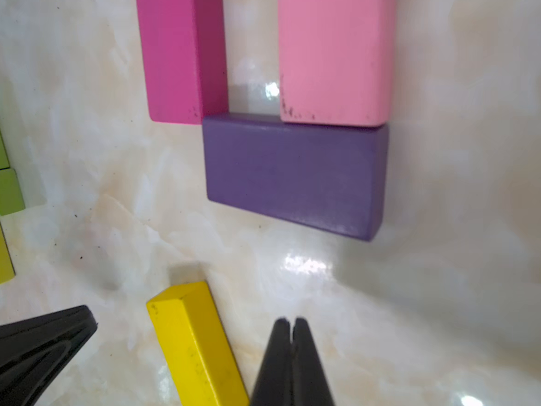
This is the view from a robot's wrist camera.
Prompt: what depth is the pink block at (334, 9) at
Reply in plain English.
Response: The z-distance from the camera to the pink block at (334, 9) is 7.0 centimetres.

Prompt: Who's closer to the camera, the magenta block at (177, 23) or the surface at (257, 345)? Reply in plain English.
Response: Between the magenta block at (177, 23) and the surface at (257, 345), the one more in the foreground is the magenta block at (177, 23).

Prompt: Which has the larger depth value, the surface at (375, 54) or the purple block at (294, 174)? Reply in plain English.
Response: Of the pair the surface at (375, 54) and the purple block at (294, 174), the one farther out is the purple block at (294, 174).

Prompt: What distance is there between the purple block at (294, 174) and the pink block at (334, 9)? Reply in plain English.
Response: The actual distance between the purple block at (294, 174) and the pink block at (334, 9) is close to 4.3 centimetres.

Prompt: What's the depth to the surface at (331, 184)? Reply in plain English.
Response: Looking through the camera, the surface at (331, 184) is about 8.6 centimetres away.

Prompt: Say the depth of the surface at (70, 274). Reply in plain English.
Response: Along the camera's viewing axis, the surface at (70, 274) is 23.4 centimetres out.

Prompt: Quick one: depth of the surface at (80, 0)? Reply in plain English.
Response: From the look of it, the surface at (80, 0) is 15.1 centimetres from the camera.

